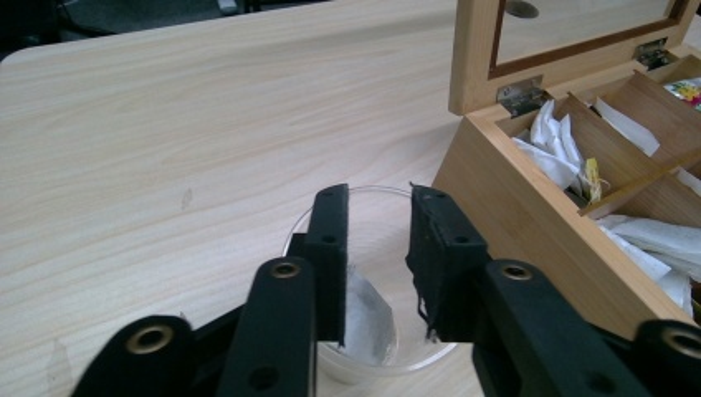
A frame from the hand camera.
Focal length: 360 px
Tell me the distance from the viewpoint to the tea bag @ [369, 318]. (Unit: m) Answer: It's roughly 0.174 metres from the lens.
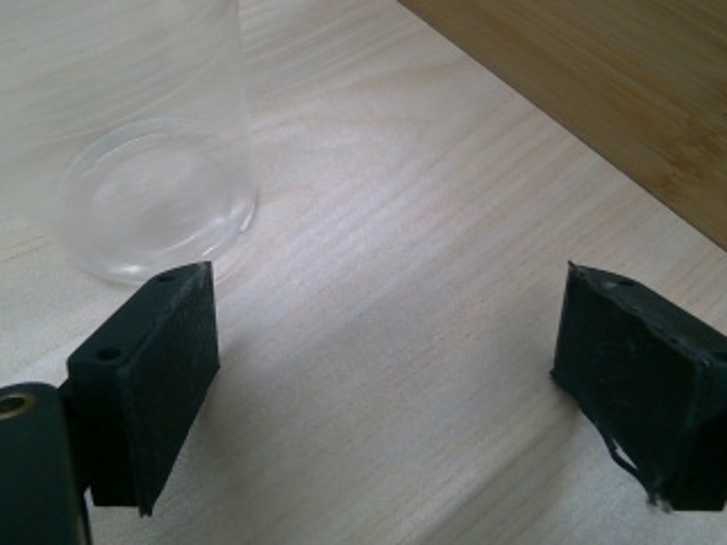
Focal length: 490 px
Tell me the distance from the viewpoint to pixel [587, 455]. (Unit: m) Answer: It's roughly 0.097 metres from the lens.
